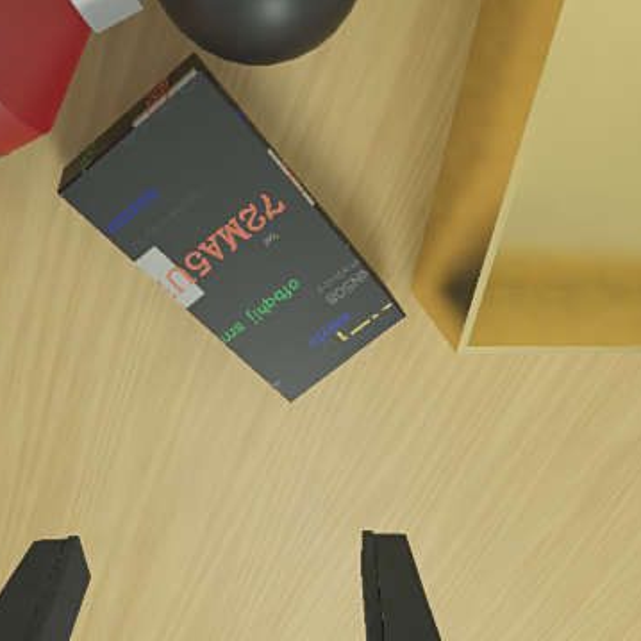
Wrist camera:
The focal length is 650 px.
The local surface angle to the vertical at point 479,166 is 0 deg.
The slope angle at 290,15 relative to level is 30 deg.
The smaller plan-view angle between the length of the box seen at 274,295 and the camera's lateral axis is 54 deg.
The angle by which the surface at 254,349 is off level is 0 deg.
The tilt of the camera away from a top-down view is 35 deg.
